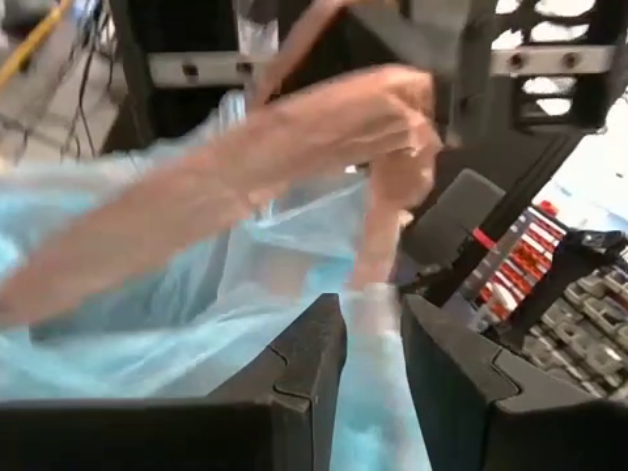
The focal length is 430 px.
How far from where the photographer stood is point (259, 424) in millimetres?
35

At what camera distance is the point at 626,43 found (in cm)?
15.5

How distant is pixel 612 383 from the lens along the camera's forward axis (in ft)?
6.97

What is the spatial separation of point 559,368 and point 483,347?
2766 millimetres

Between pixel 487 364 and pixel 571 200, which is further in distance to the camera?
pixel 571 200

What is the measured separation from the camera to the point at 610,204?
3.42 metres

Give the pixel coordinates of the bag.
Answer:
(370,343)

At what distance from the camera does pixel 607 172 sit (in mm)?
3479

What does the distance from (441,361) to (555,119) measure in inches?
5.90

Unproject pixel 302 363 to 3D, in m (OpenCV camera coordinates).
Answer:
(-0.002, 0.020, 0.068)

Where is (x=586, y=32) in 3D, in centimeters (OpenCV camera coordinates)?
(10.8, -8.1, 16.1)

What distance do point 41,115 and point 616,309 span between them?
3298 millimetres

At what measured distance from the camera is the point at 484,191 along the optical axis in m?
2.09

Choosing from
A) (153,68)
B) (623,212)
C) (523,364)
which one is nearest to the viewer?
(523,364)

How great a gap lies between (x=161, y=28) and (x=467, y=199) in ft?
7.05

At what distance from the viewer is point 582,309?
2335mm

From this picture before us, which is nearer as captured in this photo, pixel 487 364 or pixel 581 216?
pixel 487 364

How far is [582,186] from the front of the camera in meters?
3.58
